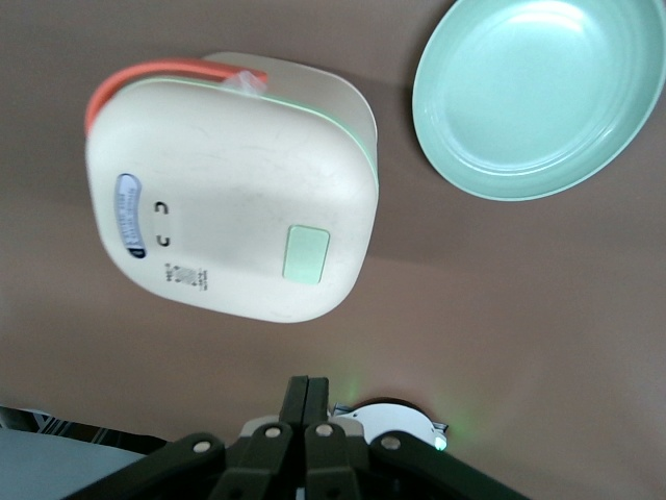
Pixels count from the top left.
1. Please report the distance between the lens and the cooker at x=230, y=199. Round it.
24 centimeters
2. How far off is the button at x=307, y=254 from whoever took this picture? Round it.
26 centimeters
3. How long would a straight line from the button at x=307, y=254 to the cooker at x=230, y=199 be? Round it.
6 centimeters
